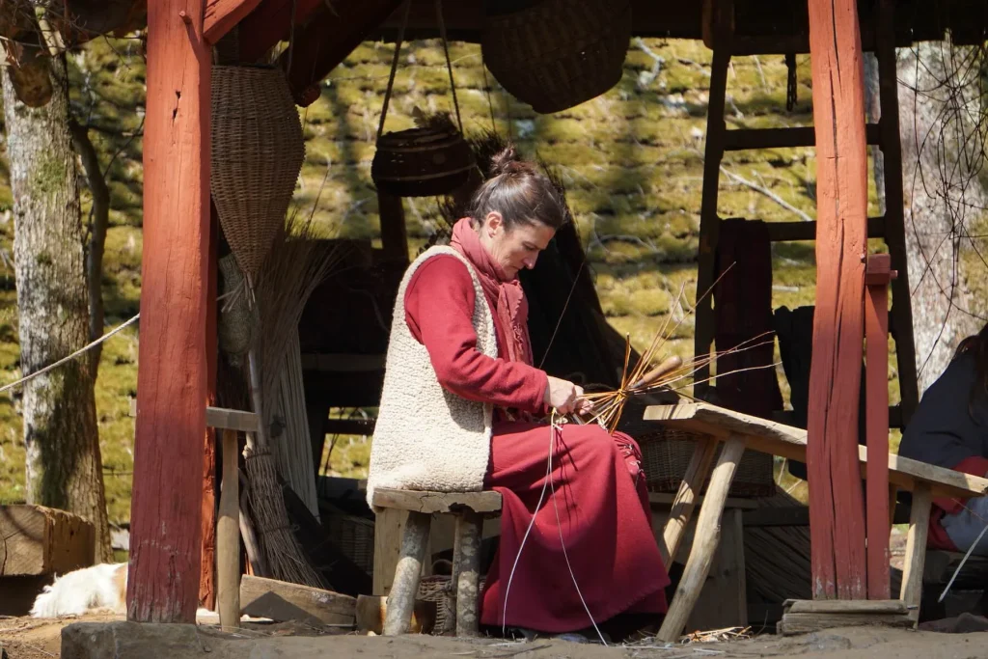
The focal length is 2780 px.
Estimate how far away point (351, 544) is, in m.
12.750
